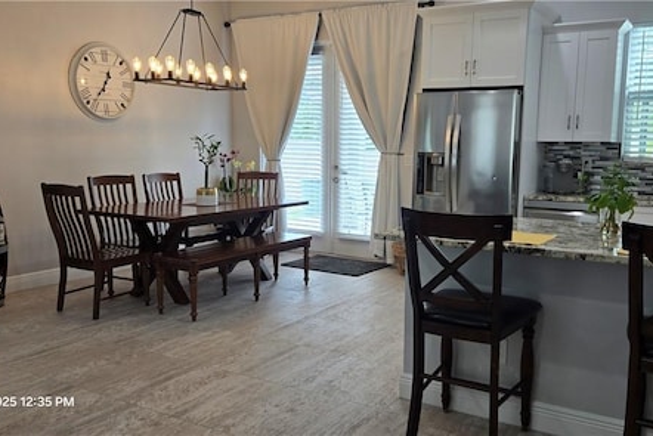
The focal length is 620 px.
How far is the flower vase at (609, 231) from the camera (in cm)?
259.6
